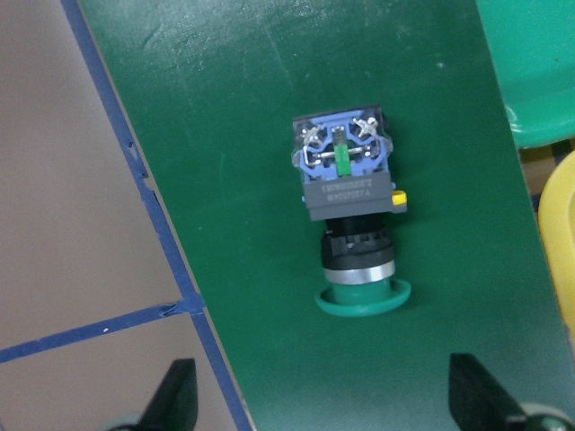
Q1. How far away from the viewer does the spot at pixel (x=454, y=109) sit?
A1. It's roughly 16.7 cm from the lens.

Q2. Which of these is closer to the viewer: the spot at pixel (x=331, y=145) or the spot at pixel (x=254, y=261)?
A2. Looks like the spot at pixel (x=331, y=145).

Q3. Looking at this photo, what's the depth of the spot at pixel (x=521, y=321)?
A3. It's 18.1 cm away.

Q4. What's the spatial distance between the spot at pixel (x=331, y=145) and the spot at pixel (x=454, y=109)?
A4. Close to 5.3 cm.

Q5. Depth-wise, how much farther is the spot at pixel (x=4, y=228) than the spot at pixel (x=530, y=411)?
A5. 9.9 cm.

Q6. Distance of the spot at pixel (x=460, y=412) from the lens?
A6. Estimated at 13.6 cm.

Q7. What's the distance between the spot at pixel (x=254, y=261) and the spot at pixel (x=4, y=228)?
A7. I get 20.6 cm.

